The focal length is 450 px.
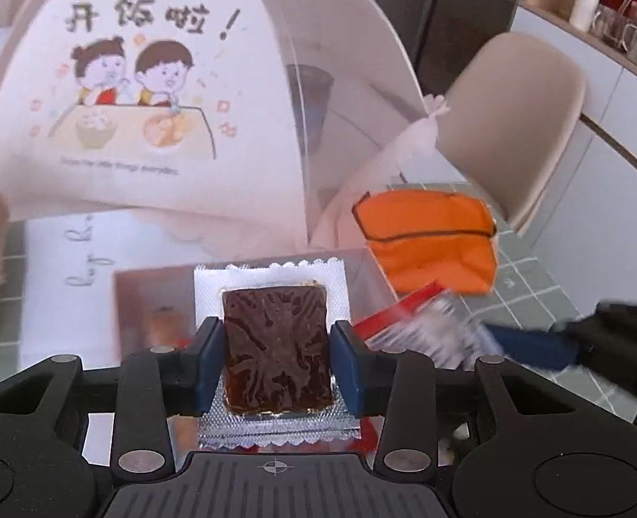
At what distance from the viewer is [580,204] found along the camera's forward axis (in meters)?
1.08

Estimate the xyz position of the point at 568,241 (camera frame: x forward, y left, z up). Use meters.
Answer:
(1.140, -0.711, 0.035)

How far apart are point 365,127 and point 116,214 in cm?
38.3

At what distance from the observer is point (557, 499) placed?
5.2 cm

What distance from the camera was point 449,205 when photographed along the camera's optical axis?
0.40 meters

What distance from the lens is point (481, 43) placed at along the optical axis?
1327 mm

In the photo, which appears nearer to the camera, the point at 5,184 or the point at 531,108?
the point at 5,184

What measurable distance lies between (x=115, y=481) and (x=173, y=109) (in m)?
0.38

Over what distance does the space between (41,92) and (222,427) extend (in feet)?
1.27

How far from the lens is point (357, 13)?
559 mm

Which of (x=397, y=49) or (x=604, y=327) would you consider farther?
(x=397, y=49)

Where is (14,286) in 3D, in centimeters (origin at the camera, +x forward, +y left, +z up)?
(32.6, 26.2, -2.9)

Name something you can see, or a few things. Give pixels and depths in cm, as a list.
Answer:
- pink box (143, 300): 30.6 cm
- brown-filled sachet (276, 355): 13.8 cm

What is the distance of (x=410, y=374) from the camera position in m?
0.09

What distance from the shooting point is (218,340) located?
12.3 cm

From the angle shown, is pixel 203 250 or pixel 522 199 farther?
pixel 522 199

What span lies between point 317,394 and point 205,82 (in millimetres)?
333

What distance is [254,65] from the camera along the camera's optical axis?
38.4 centimetres
